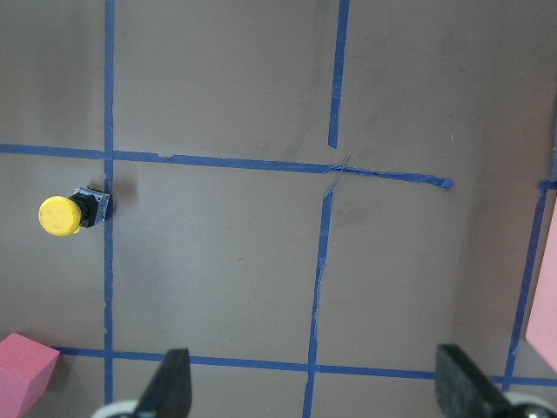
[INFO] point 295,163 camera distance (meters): 0.439
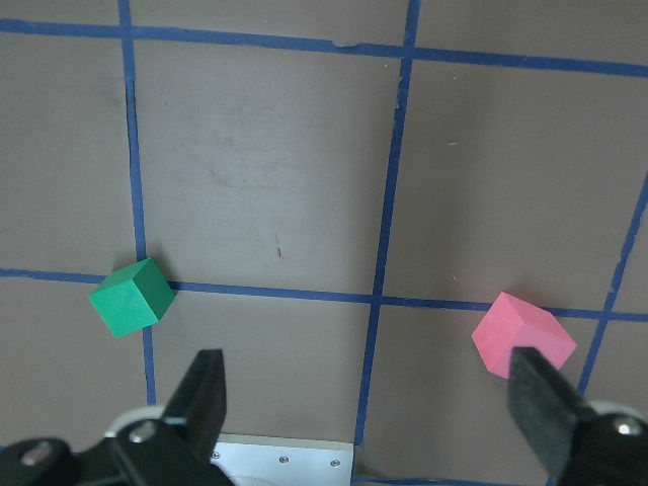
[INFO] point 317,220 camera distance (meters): 0.459
